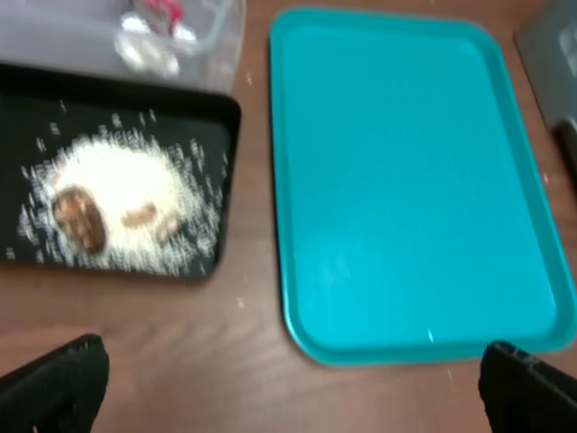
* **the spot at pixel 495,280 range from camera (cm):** 40
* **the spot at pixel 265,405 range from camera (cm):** 33
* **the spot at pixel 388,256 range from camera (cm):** 39
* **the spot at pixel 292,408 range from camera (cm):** 33
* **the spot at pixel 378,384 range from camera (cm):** 35
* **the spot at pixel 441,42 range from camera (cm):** 52
